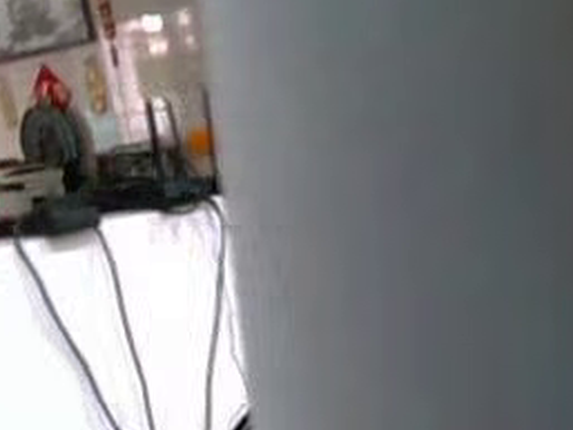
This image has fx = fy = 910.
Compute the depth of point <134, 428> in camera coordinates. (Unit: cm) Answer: 143.2 centimeters
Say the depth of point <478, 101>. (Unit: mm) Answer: 45 millimeters
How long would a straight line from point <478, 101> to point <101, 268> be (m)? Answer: 1.392 meters
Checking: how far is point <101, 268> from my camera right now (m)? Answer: 1.405 meters
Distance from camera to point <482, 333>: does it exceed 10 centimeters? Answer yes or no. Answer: no
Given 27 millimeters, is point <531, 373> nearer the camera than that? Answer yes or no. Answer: no
